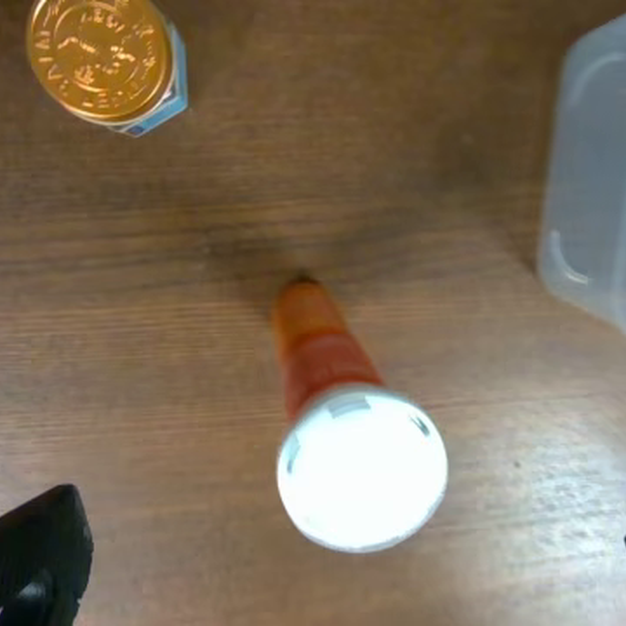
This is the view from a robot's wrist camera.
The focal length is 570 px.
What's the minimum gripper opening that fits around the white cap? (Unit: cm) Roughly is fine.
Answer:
3 cm
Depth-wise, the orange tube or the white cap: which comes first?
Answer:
The white cap
